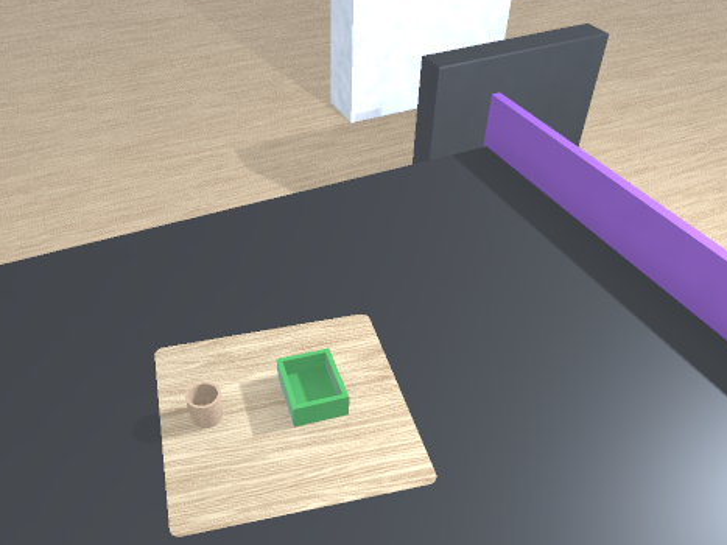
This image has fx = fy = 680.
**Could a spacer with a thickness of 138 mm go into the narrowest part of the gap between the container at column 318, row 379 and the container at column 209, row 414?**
no

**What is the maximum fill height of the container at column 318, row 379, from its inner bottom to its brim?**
31 mm

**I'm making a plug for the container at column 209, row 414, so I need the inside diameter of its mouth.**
40 mm

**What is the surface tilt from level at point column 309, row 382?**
0 degrees

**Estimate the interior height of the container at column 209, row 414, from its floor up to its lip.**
38 mm

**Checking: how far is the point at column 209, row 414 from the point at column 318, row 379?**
172 mm

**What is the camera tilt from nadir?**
52 degrees

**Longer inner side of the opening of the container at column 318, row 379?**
85 mm

